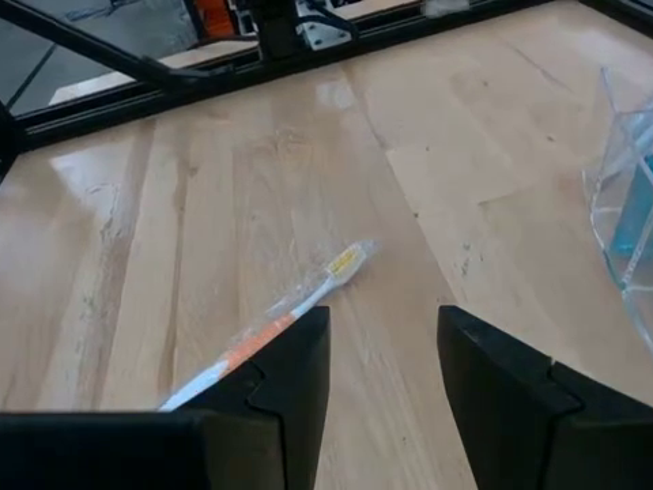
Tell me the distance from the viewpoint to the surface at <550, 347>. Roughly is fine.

24 centimetres.

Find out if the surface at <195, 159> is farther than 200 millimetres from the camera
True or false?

true

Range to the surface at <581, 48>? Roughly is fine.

I'd say 45 centimetres.

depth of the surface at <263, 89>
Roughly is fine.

Looks like 54 centimetres.

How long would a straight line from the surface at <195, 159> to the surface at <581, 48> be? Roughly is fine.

Just about 42 centimetres.

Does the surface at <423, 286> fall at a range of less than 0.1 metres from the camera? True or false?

false

